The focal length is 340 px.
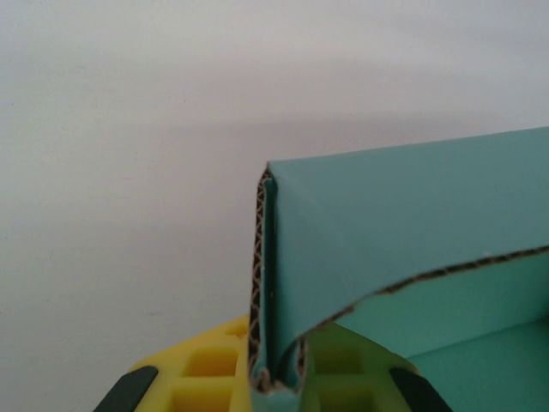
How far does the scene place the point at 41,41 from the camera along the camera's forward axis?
0.624 ft

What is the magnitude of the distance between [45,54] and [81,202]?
0.315 feet

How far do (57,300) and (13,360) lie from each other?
0.081ft

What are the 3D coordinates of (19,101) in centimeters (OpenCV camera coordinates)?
(-13.1, -5.4, 17.2)

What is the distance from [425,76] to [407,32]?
4.7 centimetres

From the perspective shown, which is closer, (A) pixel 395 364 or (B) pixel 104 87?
(A) pixel 395 364

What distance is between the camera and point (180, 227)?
0.534 feet

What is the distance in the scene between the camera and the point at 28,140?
165mm

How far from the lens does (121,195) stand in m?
0.16

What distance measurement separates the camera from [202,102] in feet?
0.64

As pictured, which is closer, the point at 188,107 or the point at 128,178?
the point at 128,178

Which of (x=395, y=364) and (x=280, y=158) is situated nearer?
(x=395, y=364)

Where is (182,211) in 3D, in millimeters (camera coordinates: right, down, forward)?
(-44, 3, 166)

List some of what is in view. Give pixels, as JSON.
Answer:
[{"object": "paper box", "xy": [403, 223]}]

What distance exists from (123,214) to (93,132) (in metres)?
0.05

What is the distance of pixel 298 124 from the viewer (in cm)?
20.4

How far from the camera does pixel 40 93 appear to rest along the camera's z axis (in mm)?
177

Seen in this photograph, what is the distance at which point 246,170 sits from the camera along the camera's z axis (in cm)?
18.3
